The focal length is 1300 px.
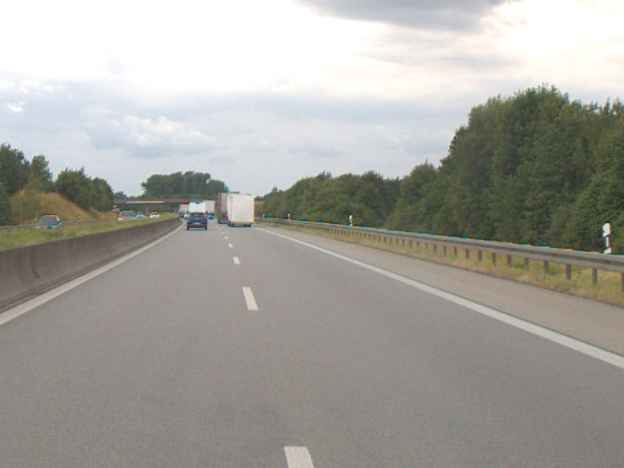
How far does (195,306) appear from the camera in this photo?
20.6m

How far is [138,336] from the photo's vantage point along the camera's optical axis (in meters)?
15.9

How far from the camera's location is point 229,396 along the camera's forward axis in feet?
35.4

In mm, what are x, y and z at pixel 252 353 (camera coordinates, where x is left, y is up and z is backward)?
(659, -1235, -14185)

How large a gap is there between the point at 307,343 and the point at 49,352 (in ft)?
10.2

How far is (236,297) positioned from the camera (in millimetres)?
23065

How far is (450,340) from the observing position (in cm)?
1567

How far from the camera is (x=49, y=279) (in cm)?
2584

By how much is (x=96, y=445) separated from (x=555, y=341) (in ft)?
27.7

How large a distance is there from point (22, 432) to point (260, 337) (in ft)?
23.3

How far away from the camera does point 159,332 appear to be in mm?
16452

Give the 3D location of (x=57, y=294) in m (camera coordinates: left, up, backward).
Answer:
(4.62, -1.04, -23.43)

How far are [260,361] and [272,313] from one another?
20.0 feet

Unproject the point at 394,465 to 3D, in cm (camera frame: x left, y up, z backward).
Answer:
(-49, -132, -786)

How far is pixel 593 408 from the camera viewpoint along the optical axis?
10.5 meters

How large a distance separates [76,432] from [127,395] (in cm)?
183

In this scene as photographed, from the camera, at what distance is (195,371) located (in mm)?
12381
